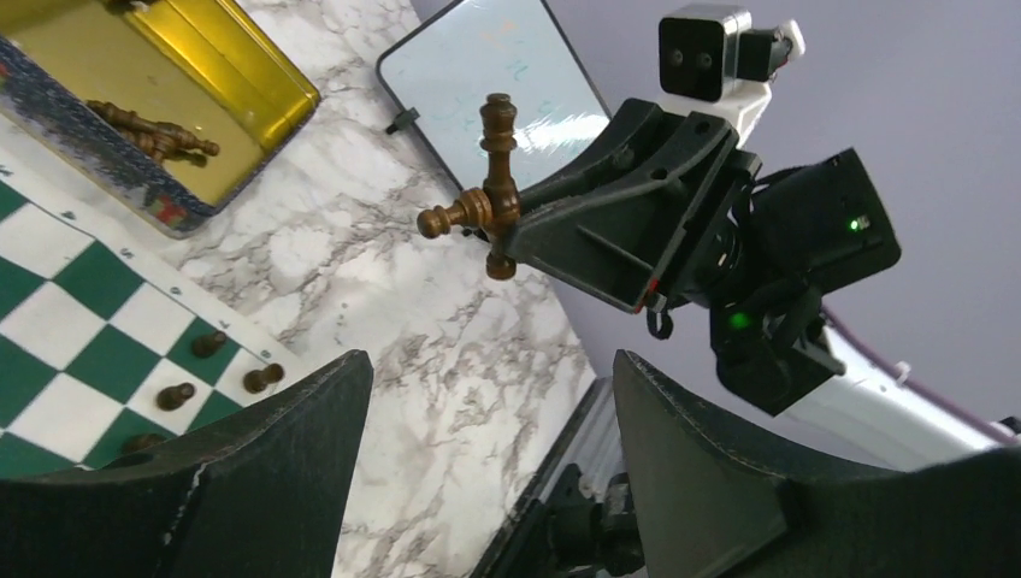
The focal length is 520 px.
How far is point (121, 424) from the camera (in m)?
0.304
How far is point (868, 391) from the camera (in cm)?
33.8
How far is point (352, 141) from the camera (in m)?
0.547
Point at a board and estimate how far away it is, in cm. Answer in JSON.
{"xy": [490, 47], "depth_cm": 60.4}
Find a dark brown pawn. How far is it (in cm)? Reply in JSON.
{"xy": [171, 397], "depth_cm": 31.9}
